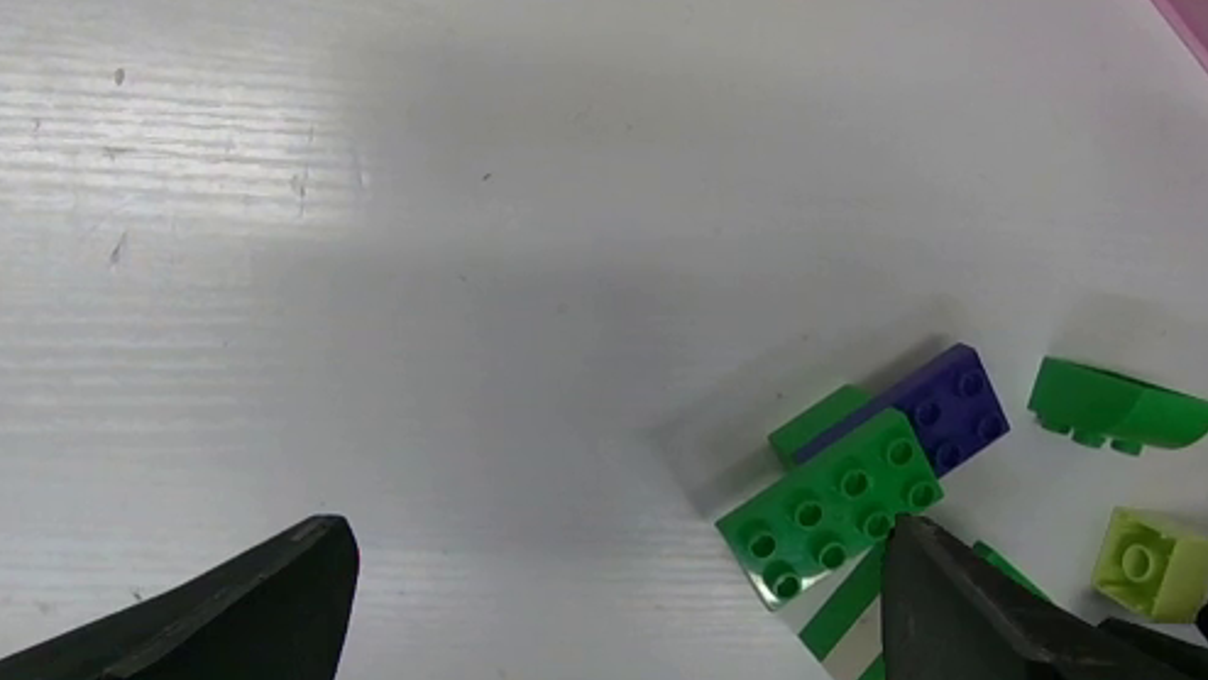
<question>Distance of the green brick seen at 1155,563 from the lens (mm)? Roughly is fine.</question>
<answer>332 millimeters.</answer>
<question>Quick check: width of the green lego seen at 1091,404 (mm)? Roughly is fine.</question>
<answer>22 millimeters.</answer>
<question>Measure the straight-line distance from the green lego seen at 1091,404 to the green brick seen at 1155,563. (Unit: mm) Roughly is fine.</question>
<answer>72 millimeters.</answer>
